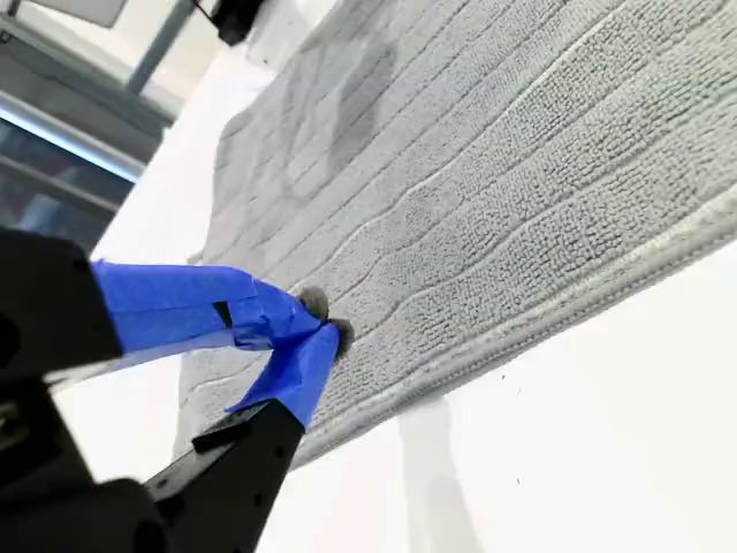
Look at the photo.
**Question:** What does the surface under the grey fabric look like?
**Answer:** A plain white surface

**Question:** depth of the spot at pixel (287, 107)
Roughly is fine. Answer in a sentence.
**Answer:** The spot at pixel (287, 107) has a depth from the camera of 314 mm.

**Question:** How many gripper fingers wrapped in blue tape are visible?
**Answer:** Two

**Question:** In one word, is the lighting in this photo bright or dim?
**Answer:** Bright

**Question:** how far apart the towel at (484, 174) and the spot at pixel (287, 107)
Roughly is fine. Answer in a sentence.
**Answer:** The segment joining the towel at (484, 174) and the spot at pixel (287, 107) has a length of 187 mm.

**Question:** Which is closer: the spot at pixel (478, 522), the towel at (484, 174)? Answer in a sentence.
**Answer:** For the spot at pixel (478, 522) versus the towel at (484, 174), closer to the camera is the spot at pixel (478, 522).

